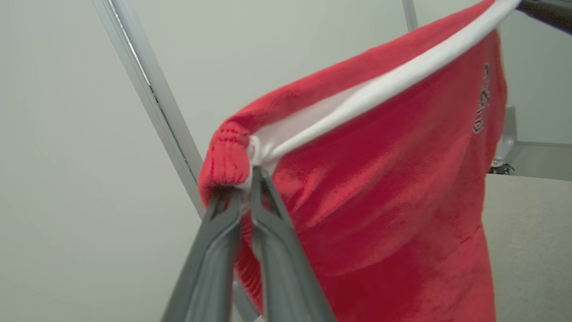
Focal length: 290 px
The depth of the spot at (492, 191) is 64 cm.
The camera's distance to the spot at (212, 51) comes out to 69 cm.
In camera coordinates, the spot at (84, 306) has a depth of 55 cm.
From the viewpoint of this photo, the spot at (314, 55) is 90 cm away.
The picture puts the spot at (29, 219) at a depth of 48 cm.
